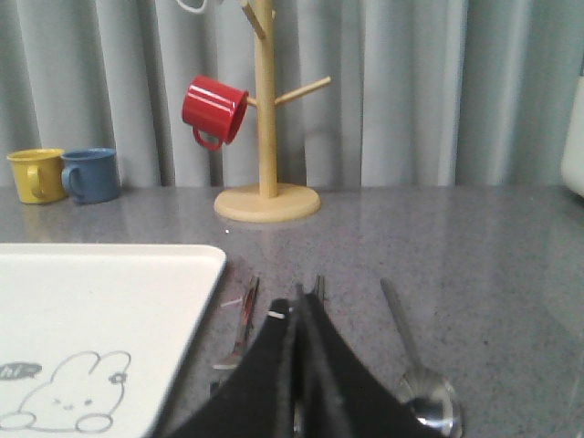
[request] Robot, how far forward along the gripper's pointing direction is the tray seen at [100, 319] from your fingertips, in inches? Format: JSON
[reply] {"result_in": 8.0}
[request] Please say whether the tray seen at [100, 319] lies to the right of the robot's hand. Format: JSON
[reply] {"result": false}
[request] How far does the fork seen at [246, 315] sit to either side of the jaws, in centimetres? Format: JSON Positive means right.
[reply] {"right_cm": -3.8}
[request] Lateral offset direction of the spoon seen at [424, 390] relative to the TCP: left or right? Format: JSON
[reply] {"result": "right"}
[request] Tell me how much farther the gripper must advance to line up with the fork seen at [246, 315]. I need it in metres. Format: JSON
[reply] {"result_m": 0.208}
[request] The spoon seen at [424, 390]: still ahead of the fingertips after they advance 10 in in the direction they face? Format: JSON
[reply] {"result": false}
